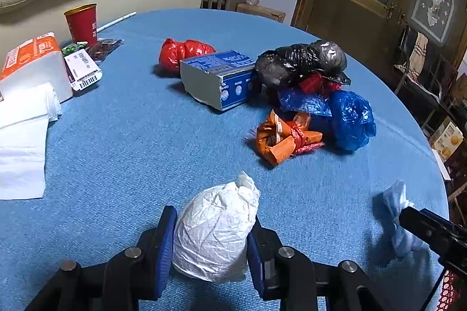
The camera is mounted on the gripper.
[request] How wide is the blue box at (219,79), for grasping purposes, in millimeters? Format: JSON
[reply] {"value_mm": 81}
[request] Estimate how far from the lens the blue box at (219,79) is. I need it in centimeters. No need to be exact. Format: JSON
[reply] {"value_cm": 21}
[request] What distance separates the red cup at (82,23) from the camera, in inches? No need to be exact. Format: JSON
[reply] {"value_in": 12}
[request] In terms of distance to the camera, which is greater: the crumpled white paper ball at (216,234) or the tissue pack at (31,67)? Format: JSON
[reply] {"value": "tissue pack"}
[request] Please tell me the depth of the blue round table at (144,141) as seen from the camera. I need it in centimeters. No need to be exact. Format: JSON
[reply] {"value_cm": 20}
